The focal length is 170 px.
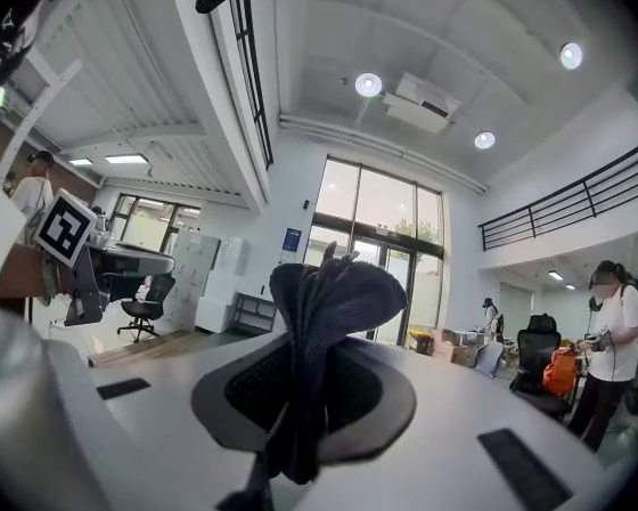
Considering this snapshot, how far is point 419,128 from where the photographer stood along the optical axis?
3476mm

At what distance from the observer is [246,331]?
2.790 metres

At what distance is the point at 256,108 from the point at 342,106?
2612 millimetres

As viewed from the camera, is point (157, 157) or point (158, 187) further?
point (158, 187)

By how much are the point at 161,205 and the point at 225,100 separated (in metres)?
3.715

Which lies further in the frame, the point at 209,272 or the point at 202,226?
the point at 202,226

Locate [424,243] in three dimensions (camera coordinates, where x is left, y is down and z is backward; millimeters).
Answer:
(-2488, -265, -3744)

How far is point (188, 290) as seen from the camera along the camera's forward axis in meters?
2.436

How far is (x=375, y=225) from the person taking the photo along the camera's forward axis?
3.683m

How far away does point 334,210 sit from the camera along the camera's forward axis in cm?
360.4

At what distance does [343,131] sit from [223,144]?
9.589 ft

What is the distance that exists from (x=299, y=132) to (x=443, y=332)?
5.454 metres

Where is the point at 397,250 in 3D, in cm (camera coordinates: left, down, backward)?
(-174.3, -10.6, -369.1)

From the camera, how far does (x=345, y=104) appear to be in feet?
11.105

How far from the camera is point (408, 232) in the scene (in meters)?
3.766

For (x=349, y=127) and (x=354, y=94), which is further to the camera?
(x=349, y=127)

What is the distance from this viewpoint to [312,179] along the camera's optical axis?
11.383 ft

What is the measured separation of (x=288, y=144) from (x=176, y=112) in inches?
105.80

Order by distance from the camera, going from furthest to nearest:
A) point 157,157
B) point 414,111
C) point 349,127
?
point 349,127 > point 414,111 > point 157,157

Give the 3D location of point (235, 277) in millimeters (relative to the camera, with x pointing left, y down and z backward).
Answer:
(1343, 367, -2590)

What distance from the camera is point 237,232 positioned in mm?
3086

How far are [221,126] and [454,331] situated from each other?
4927 mm

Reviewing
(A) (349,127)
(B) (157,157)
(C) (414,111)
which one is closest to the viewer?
(B) (157,157)
